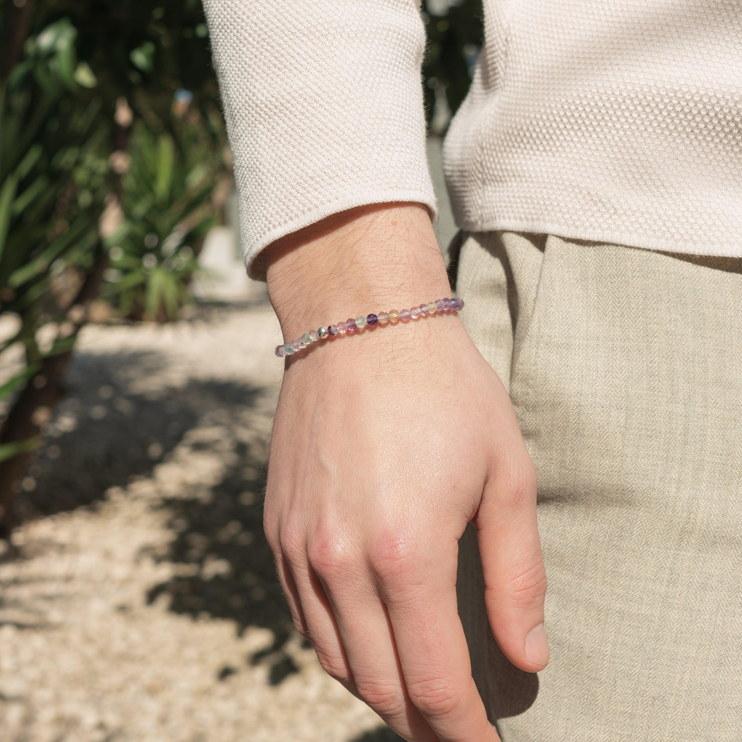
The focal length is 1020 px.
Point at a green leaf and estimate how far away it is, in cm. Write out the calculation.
Position in the image: (164, 168)
Edge pixels: (162, 202), (167, 134)
Apparent size = √((167 − 162)² + (202 − 134)²) = 68 px
Actual size ≈ 23.5 cm
Depth = focal length × actual size ÷ apparent size = 1020 × 23.5 ÷ 68 = 352.5 cm
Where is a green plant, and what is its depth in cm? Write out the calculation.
Position in the image: (163, 219)
Edge pixels: (139, 318), (185, 121)
Apparent size = √((185 − 139)² + (318 − 121)²) = 202 px
Actual size ≈ 71.3 cm
Depth = focal length × actual size ÷ apparent size = 1020 × 71.3 ÷ 202 = 360.0 cm
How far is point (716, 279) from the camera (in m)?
0.843
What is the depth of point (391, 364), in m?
0.812
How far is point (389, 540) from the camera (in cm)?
79.2
